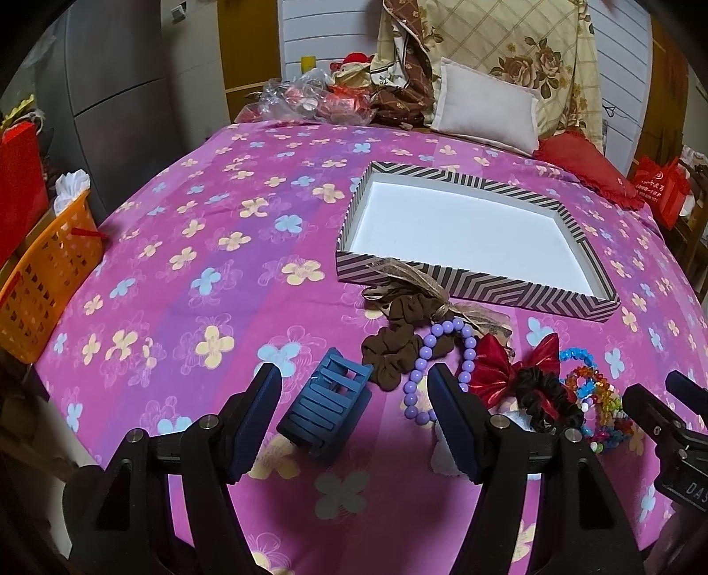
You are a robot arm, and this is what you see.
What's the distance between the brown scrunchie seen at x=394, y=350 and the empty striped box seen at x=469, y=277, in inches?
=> Around 3.7 in
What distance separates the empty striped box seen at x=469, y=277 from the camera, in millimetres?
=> Around 223 mm
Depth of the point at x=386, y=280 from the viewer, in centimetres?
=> Around 22.9 cm
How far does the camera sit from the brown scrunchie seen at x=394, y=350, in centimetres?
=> Around 19.6 cm
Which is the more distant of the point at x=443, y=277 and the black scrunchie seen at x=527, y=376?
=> The point at x=443, y=277
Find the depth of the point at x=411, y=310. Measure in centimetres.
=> Around 20.3 cm
